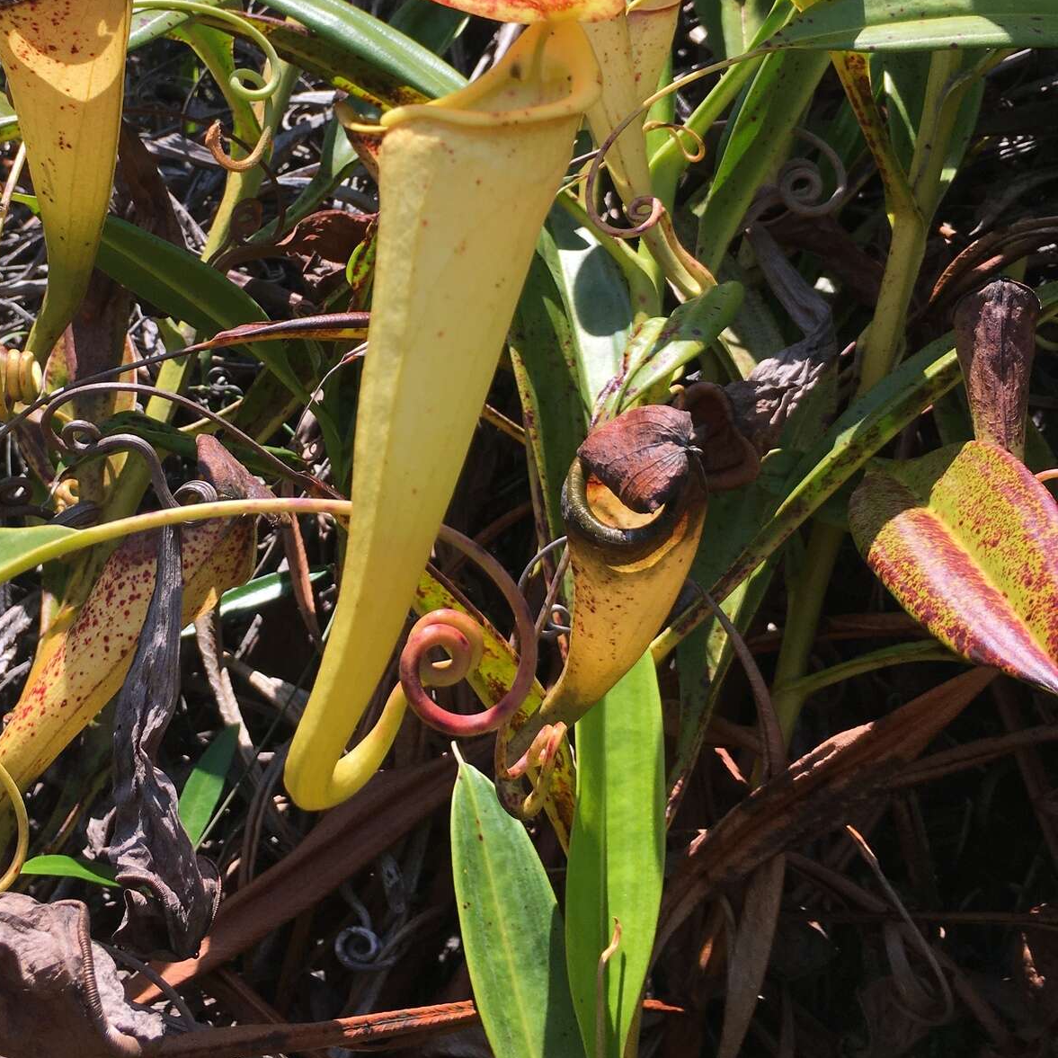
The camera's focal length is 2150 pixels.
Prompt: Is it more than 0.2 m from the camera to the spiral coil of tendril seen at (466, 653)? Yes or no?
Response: yes

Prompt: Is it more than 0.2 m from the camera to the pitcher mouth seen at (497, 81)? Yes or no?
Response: yes

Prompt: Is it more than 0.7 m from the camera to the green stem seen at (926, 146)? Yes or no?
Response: no

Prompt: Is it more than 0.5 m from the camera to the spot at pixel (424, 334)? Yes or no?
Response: no

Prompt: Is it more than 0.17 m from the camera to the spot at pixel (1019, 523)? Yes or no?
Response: yes

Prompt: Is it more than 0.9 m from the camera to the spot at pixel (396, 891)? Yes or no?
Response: no

